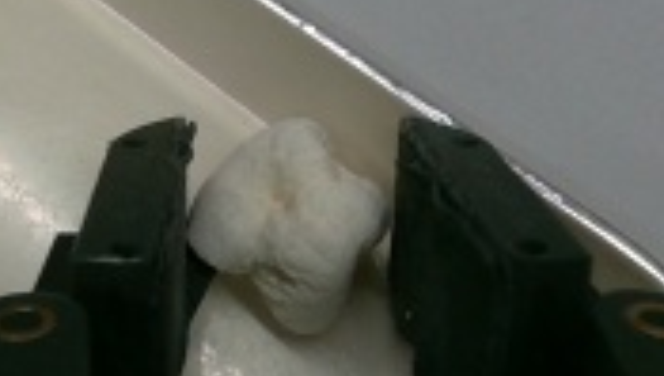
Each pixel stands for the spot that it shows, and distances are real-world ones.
Calculate the distance from the spot at pixel (92, 100) to the spot at pixel (662, 24).
9.1 cm
How far into the scene is the spot at pixel (153, 32), counting from the camera?
12.4 cm
Tell me the distance from the viewpoint to the spot at pixel (514, 210).
7.7 cm
What distance separates the spot at pixel (92, 100) from the camera?
12.1 cm
How far off is the spot at pixel (153, 32) from the spot at pixel (20, 366)?
7.5 cm
If I drew a straight line from the spot at pixel (514, 210) to the spot at pixel (301, 244), how long would it be?
2.9 cm
